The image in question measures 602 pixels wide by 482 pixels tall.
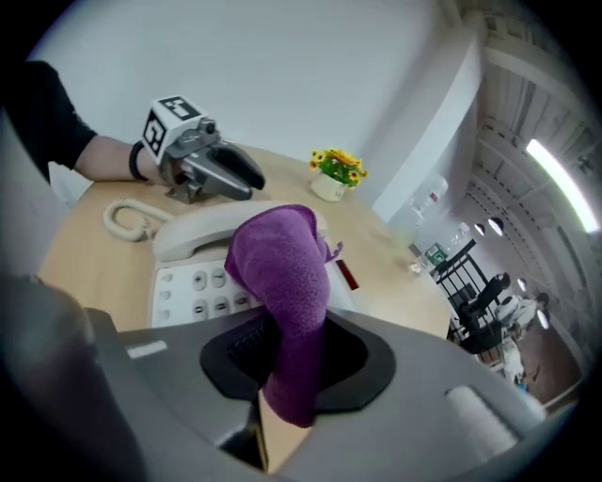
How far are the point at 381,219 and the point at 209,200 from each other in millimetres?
677

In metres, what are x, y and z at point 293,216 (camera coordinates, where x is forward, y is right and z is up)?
(0.109, -0.007, 0.016)

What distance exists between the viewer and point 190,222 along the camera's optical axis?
11.7cm

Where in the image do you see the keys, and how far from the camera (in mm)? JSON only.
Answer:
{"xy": [198, 281], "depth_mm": 112}

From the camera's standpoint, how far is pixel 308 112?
60.1cm

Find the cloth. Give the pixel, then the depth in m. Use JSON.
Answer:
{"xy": [283, 274], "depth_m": 0.084}

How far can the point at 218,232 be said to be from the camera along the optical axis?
11.7 centimetres

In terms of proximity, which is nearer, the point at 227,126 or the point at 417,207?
the point at 227,126

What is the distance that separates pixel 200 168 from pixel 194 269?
123 millimetres

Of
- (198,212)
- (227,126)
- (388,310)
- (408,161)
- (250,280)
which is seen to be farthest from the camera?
(408,161)

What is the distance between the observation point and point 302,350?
0.226 ft

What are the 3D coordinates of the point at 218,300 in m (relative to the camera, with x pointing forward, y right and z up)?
(0.106, -0.072, -0.055)

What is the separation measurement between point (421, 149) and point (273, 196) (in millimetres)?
1147

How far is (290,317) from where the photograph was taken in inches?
2.90

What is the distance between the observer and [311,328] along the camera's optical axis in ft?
0.238

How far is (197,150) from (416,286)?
600 millimetres

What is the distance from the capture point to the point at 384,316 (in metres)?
0.226

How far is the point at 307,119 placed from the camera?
0.627 meters

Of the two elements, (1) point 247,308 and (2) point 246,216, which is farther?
(2) point 246,216
